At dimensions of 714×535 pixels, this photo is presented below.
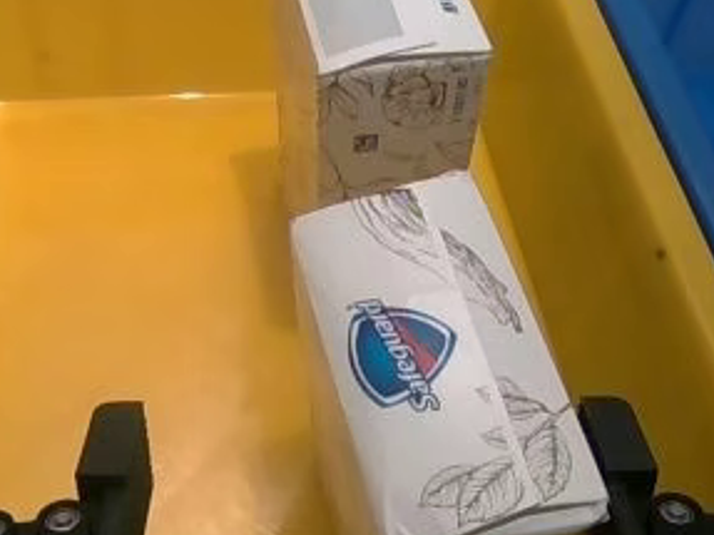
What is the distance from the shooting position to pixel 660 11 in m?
0.346

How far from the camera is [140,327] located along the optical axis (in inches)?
10.85

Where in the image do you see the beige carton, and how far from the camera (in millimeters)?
(381, 26), 201 millimeters

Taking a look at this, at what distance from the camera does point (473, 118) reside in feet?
0.709

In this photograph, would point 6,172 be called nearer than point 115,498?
No

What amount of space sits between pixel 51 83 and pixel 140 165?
0.041 m

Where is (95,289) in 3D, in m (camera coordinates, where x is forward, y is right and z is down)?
(0.281, -0.076, 0.007)

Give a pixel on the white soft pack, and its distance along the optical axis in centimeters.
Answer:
[431, 379], 14.8 centimeters

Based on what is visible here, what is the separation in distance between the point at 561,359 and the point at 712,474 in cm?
8.1

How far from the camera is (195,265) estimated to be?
0.291 meters

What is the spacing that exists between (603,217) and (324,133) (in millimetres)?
85

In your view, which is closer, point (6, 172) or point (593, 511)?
point (593, 511)

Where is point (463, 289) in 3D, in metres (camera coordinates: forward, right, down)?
(0.157, 0.017, 0.004)

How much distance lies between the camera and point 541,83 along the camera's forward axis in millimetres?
291

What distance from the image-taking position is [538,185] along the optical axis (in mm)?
296

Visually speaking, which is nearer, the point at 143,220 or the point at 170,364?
the point at 170,364

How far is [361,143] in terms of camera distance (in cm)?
21.3

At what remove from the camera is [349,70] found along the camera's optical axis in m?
0.197

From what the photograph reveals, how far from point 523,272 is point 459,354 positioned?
16.2cm
